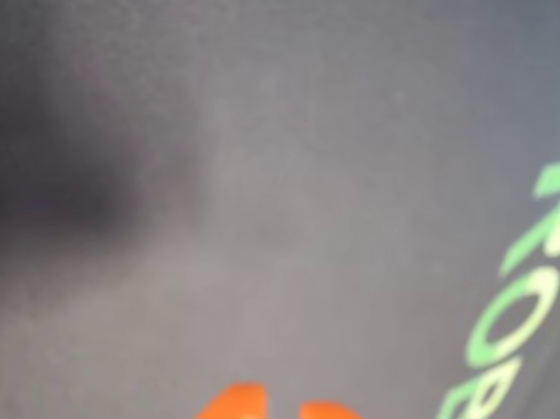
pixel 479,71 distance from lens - 0.19 m
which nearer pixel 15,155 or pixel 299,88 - Pixel 15,155
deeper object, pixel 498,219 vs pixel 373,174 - Pixel 498,219
